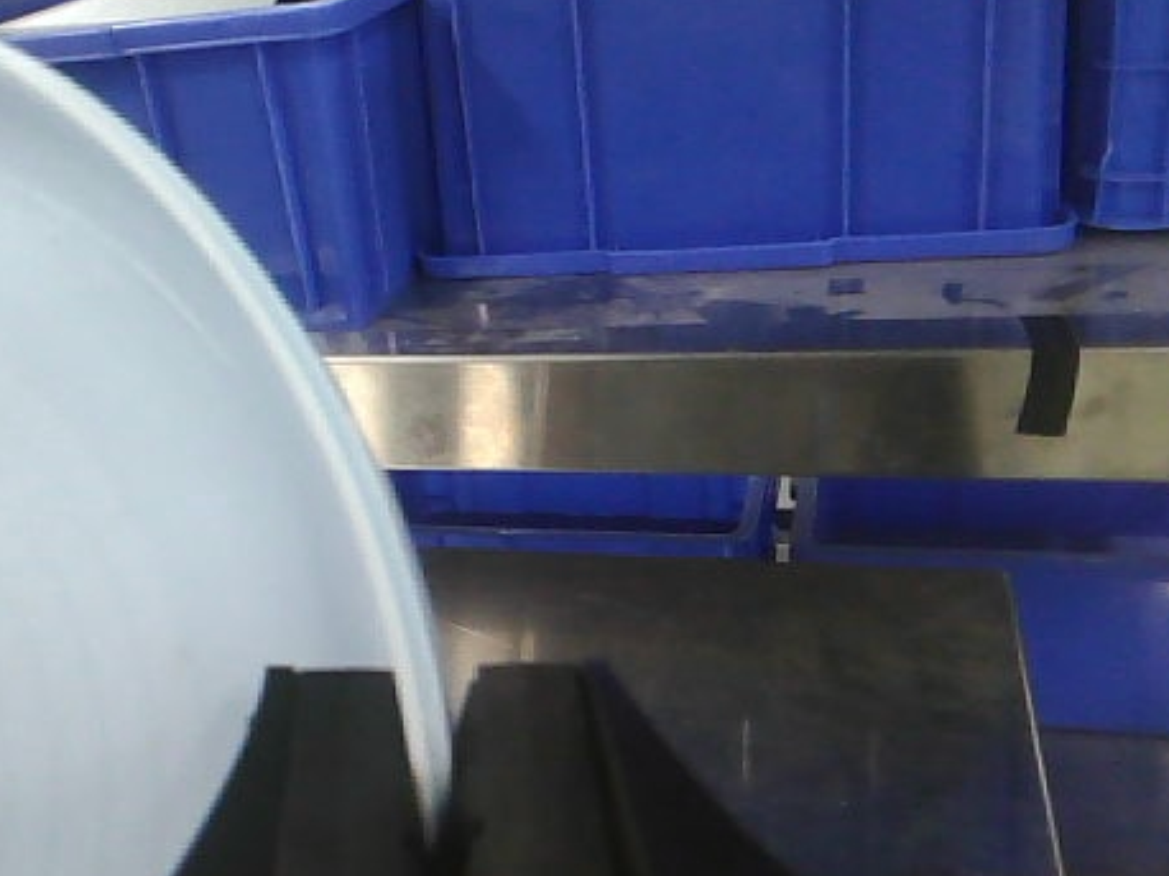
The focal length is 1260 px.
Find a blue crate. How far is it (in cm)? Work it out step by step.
Position in the image: (835, 90)
Edges: (433, 105), (1060, 70)
Span in the image = √((1060 − 433)² + (105 − 70)²) = 628 px
Actual span ≈ 32.0 cm
Depth = focal length × actual span / span in the image = 1260 × 32.0 / 628 = 64.2 cm
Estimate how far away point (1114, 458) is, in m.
0.507
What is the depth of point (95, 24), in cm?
65.5
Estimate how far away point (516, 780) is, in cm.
10.0
